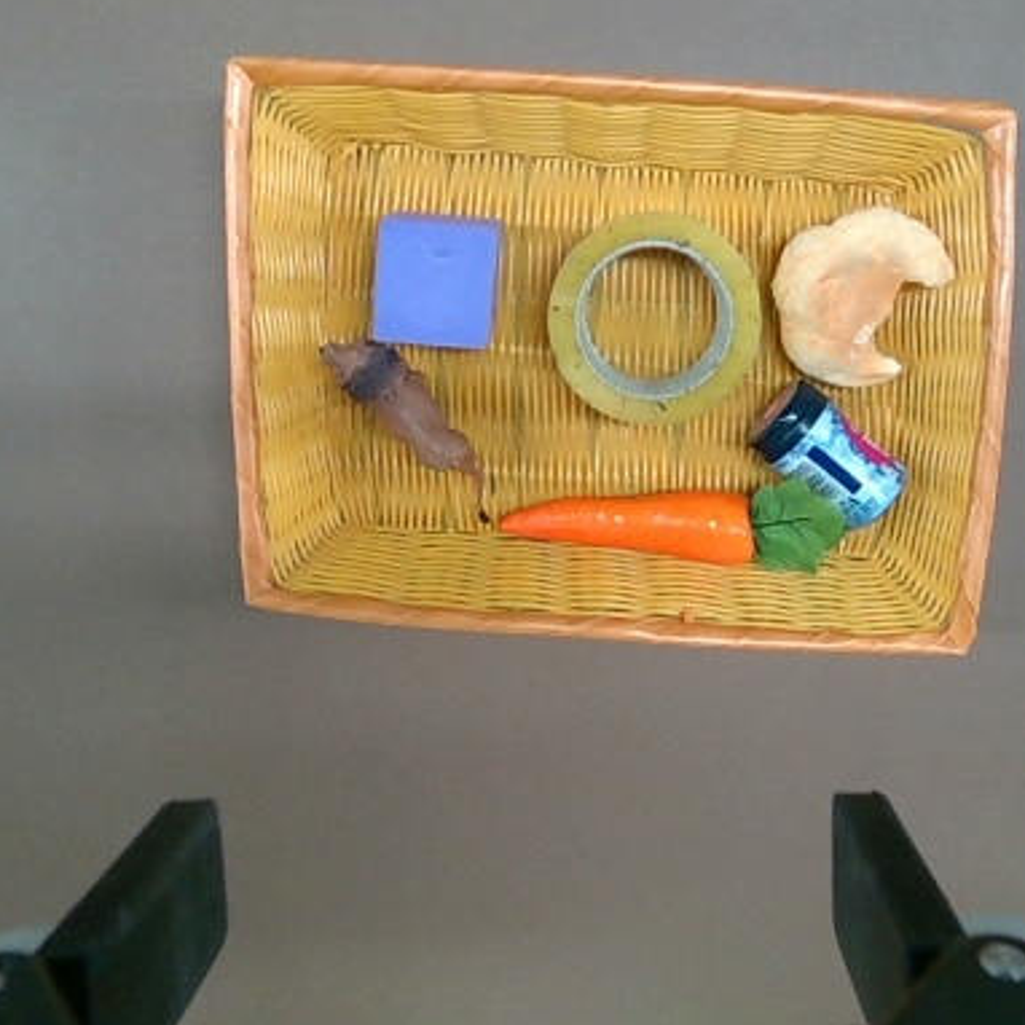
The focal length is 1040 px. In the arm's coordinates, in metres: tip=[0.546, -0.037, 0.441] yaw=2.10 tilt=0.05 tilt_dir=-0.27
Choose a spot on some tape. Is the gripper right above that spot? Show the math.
Tape: pixel (637, 401)
Spot straight below the gripper: (601, 423)
Offset right in the picture ≈ 0.020 m
Offset up in the picture ≈ 0.015 m
Picture right, in the arm's axes = (cos(yaw), sin(yaw)) = (cos(2.10), sin(2.10)) = (-0.505, 0.863)
Picture up, in the arm's axes = (-sin(yaw), cos(yaw)) = (-0.863, -0.505)
Move = offset right · picture right + offset up · picture up = 0.020 · (-0.505, 0.863) + 0.015 · (-0.863, -0.505) = (-0.023, 0.010) m
Target = tip + move = (0.546, -0.037) + (-0.023, 0.010) = (0.523, -0.027) m
Length of the move = √((-0.023)² + 0.010²) = 0.025 m
Lined up (within 0.02 m)? 0.025 ≥ 0.02, so no
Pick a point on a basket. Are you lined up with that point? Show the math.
Basket: pixel (358, 535)
Spot straight below the gripper: (601, 423)
Offset right in the picture ≈ -0.137 m
Offset up in the picture ≈ -0.060 m
Picture right, in the arm's axes = (cos(yaw), sin(yaw)) = (cos(2.10), sin(2.10)) = (-0.505, 0.863)
Picture up, in the arm's axes = (-sin(yaw), cos(yaw)) = (-0.863, -0.505)
Move = offset right · picture right + offset up · picture up = -0.137 · (-0.505, 0.863) + (-0.060) · (-0.863, -0.505) = (0.121, -0.088) m
Target = tip + move = (0.546, -0.037) + (0.121, -0.088) = (0.667, -0.125) m
Length of the move = √(0.121² + (-0.088)²) = 0.150 m
Lined up (within 0.02 m)? 0.150 ≥ 0.02, so no
